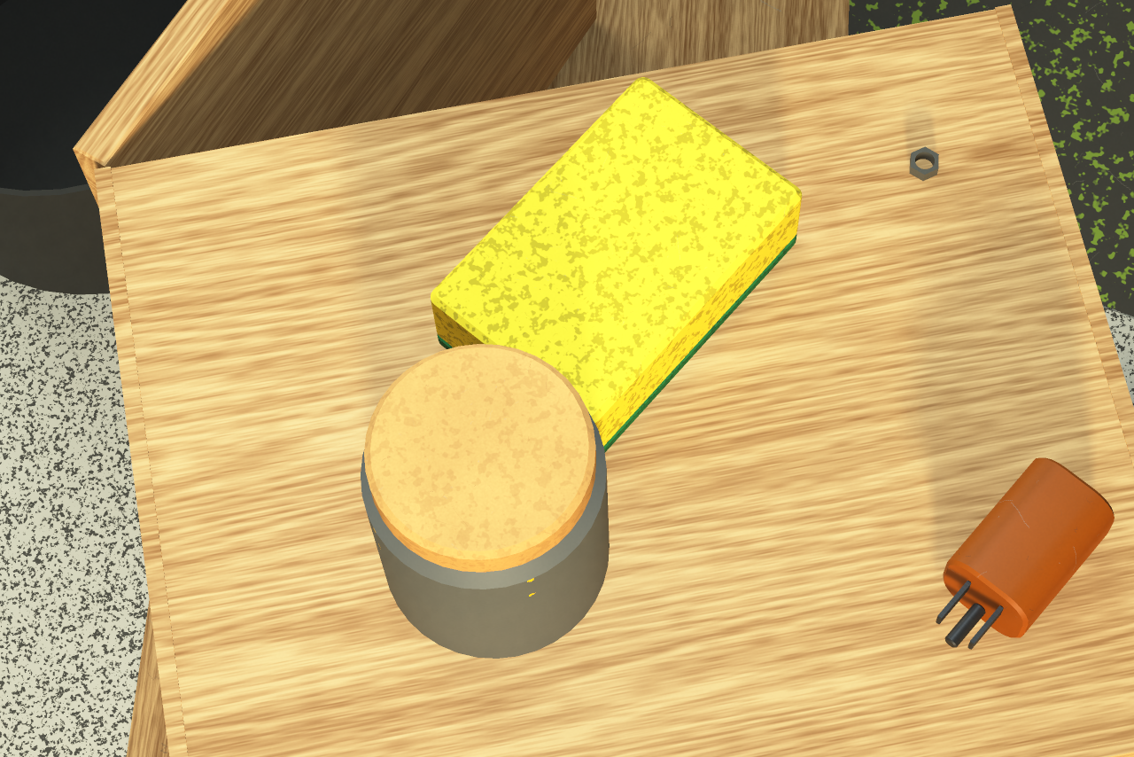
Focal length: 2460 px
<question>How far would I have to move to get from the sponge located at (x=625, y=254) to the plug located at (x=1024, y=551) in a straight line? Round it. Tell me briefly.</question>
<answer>About 16 cm.</answer>
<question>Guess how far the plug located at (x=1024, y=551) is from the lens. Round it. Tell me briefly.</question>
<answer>About 77 cm from the camera.</answer>
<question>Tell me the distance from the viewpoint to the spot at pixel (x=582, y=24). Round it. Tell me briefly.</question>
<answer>I'd estimate 129 cm.</answer>
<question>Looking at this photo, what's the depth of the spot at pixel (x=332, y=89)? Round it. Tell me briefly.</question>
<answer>Depth: 102 cm.</answer>
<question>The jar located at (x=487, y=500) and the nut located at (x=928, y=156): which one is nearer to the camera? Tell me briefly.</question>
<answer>The nearer one is the jar.</answer>
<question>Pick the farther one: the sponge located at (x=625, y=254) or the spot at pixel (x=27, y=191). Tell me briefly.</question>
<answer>The spot at pixel (x=27, y=191) is more distant.</answer>
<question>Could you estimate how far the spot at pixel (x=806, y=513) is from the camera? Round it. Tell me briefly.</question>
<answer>Approximately 81 cm.</answer>
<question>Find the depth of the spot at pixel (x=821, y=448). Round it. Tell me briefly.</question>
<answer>Roughly 82 cm.</answer>
